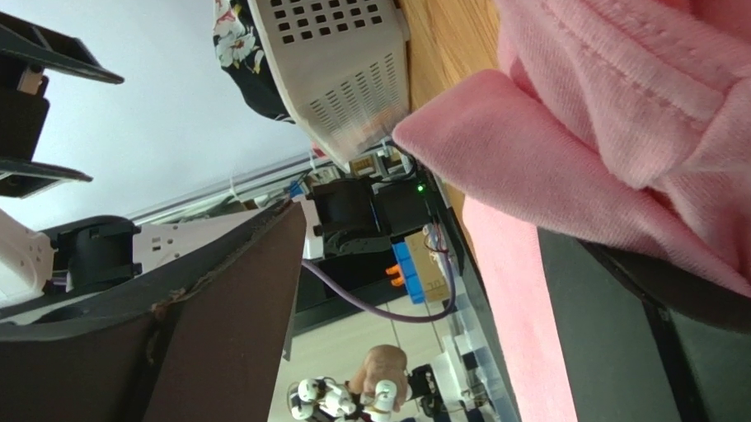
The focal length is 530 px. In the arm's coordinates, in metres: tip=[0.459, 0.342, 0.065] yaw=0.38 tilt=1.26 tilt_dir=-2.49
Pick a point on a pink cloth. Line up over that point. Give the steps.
Pink cloth: at (709, 123)
Going straight down, the gripper lands at: (579, 148)
Gap right in the image ≈ 0.025 m
Gap up in the image ≈ 0.070 m
Image right, in the arm's axes = (cos(yaw), sin(yaw)) = (cos(0.38), sin(0.38)) = (0.929, 0.371)
Image up, in the arm's axes = (-sin(yaw), cos(yaw)) = (-0.371, 0.929)
Move = gap right × image right + gap up × image up = 0.025 × (0.929, 0.371) + 0.070 × (-0.371, 0.929) = (-0.003, 0.074) m
New position = tip + move = (0.459, 0.342) + (-0.003, 0.074) = (0.456, 0.416) m
Distance to move = √((-0.003)² + 0.074²) = 0.074 m
Lined up before the move (within 0.02 m)? 0.074 ≥ 0.02, so no
